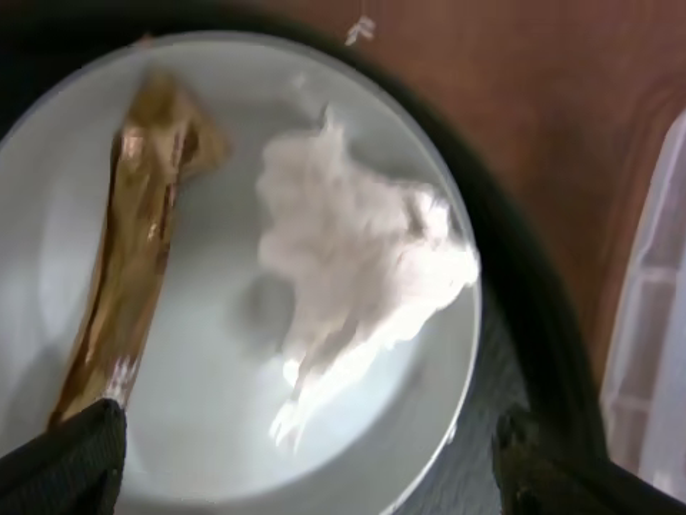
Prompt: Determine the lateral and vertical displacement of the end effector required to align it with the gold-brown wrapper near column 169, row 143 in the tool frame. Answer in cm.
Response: 5.2 centimeters left, 3.7 centimeters up.

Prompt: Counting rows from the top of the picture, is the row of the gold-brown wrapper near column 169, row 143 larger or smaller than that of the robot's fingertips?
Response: Smaller.

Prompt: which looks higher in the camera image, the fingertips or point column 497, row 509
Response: The fingertips.

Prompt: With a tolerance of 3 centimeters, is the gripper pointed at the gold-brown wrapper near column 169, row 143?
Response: No.

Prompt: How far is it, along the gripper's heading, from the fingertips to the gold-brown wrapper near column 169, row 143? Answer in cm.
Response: Approx. 10.3 centimeters.

